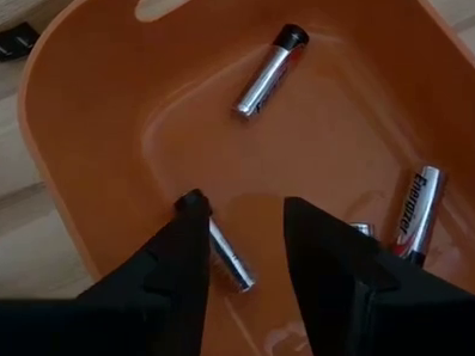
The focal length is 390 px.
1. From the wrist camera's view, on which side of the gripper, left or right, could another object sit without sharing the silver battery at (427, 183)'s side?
left
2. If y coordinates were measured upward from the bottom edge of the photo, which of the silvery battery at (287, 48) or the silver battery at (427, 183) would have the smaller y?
the silver battery
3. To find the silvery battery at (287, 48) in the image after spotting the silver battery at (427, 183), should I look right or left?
left
